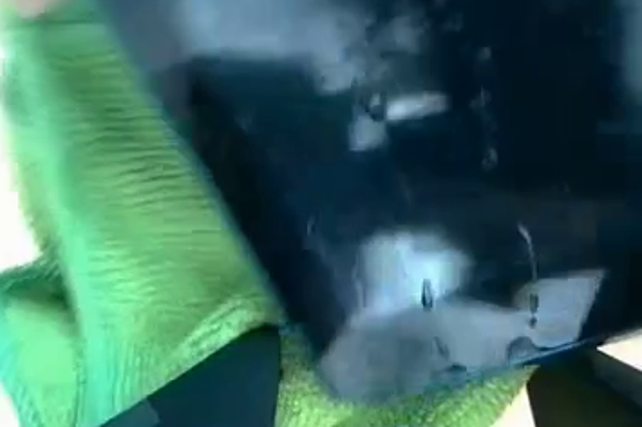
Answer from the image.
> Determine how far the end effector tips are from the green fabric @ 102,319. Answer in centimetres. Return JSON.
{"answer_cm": 6.1}
